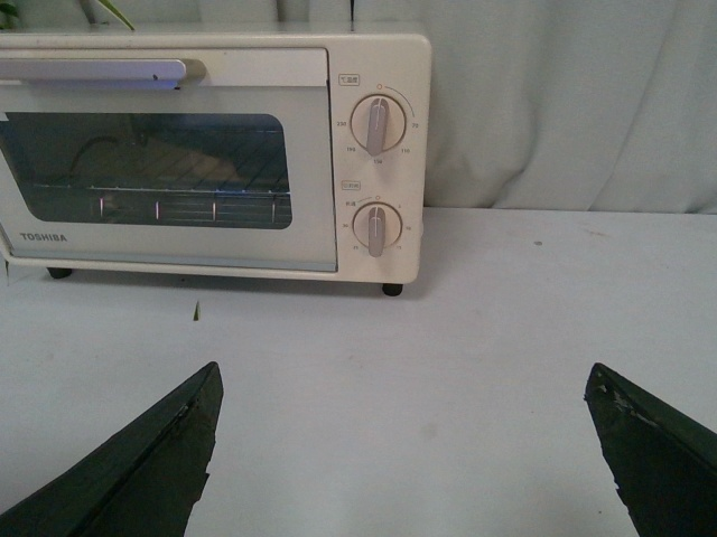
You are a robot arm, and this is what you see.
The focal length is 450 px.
Looking through the wrist camera, do I go up or down to face the handle at (95,73) head-on? Up
Relative to my gripper, is the handle at (95,73) on the left or the right? Left
Where's the oven at (313,241) relative to the claw, left or right? Left
How far must the end effector move forward until its tips are level with the handle at (95,73)? 227 mm
How far does the TCP still need to travel forward to reach the level of the oven at (313,241)? 236 mm
